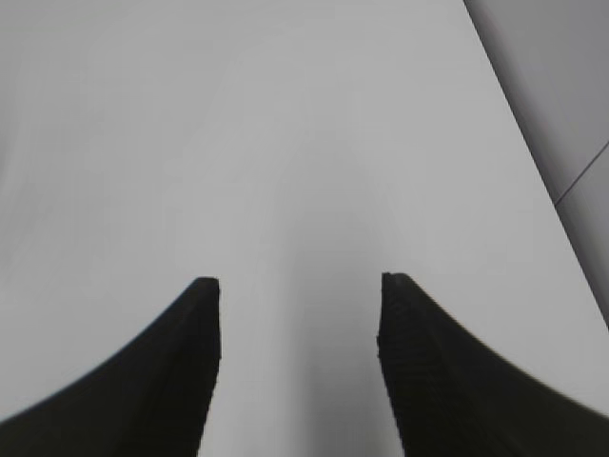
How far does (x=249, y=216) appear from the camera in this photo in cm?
40.8

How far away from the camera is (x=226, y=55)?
49.7 cm

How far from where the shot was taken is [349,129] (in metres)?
0.45

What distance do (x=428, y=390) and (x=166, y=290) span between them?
0.32 m

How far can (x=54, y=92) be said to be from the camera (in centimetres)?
47.0

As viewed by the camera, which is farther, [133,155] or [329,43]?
[329,43]

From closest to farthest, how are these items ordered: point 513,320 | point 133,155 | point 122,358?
point 122,358 → point 513,320 → point 133,155

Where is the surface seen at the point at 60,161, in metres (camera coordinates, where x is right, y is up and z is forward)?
(-0.225, 0.046, 0.431)

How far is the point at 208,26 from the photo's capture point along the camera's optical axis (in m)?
0.52

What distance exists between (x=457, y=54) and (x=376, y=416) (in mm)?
368

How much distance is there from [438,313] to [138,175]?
1.243 feet

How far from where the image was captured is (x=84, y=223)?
40.3 centimetres

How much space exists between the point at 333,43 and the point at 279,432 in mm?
383

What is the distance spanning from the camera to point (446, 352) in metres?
0.08

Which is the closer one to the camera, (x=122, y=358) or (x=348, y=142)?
(x=122, y=358)

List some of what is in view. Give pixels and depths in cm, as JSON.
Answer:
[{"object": "wall", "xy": [561, 86], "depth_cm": 40.3}]

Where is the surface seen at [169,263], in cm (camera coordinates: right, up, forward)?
(-11.3, -4.3, 38.8)

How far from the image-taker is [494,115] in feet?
1.51
